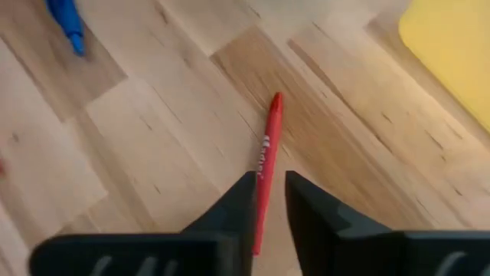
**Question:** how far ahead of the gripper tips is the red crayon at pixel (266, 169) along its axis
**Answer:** Roughly 2.0 centimeters ahead of the tips.

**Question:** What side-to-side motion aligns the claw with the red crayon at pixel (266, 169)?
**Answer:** Looks like 0.2 centimeters to the left.

